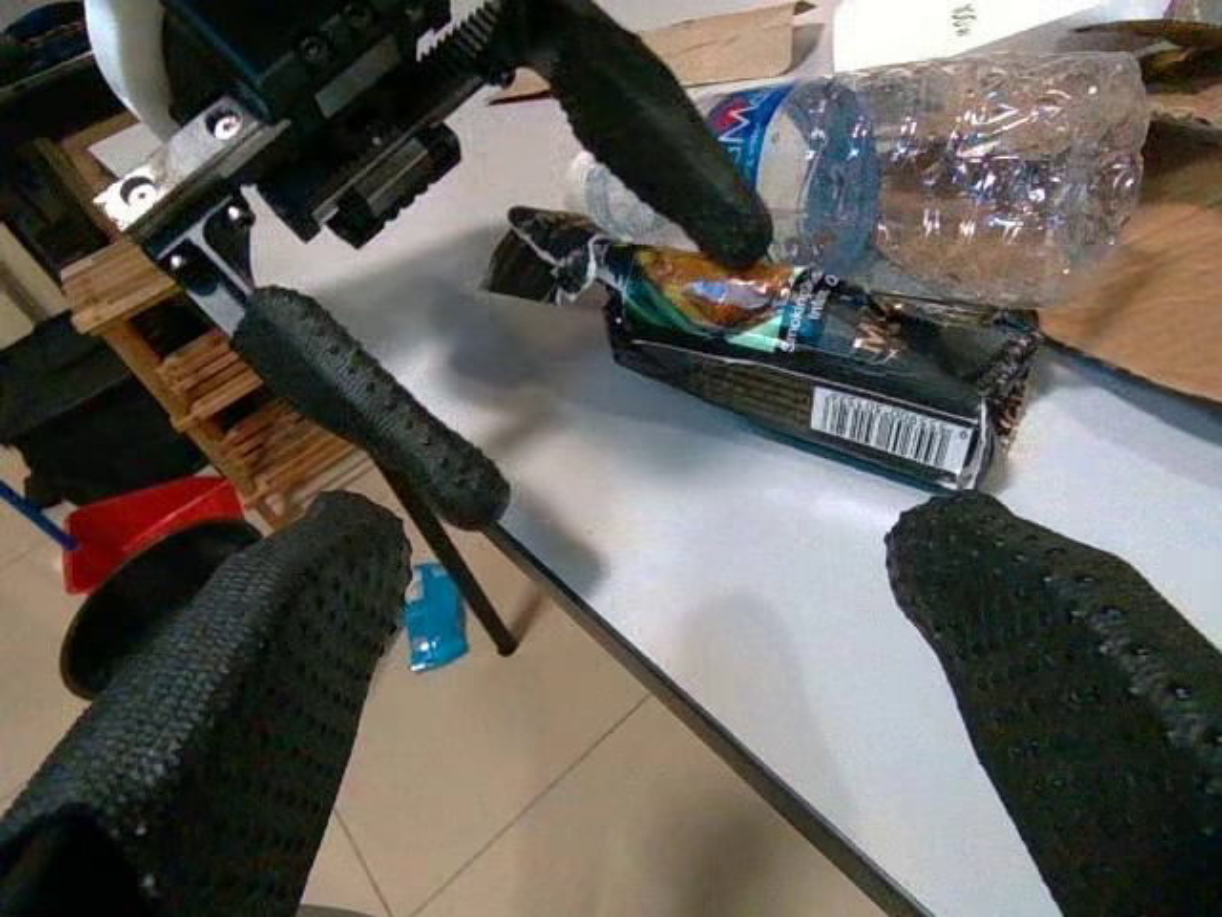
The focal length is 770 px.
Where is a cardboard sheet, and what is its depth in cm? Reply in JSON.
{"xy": [736, 46], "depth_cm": 33.9}
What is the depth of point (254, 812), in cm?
6.4
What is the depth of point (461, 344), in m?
0.239
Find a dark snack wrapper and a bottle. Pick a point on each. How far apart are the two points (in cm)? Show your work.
Dark snack wrapper: pixel (902, 386), depth: about 15.1 cm
Bottle: pixel (961, 180), depth: about 15.4 cm
Offset across the image: about 4.4 cm
Depth offset = 15.4 - 15.1 = 0.3 cm
Total distance = sqrt(offset across the image^2 + depth offset^2) = sqrt(4.4^2 + 0.3^2) = 4.4 cm
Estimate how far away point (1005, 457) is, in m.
0.154
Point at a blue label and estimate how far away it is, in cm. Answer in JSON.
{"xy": [739, 119], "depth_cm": 18.0}
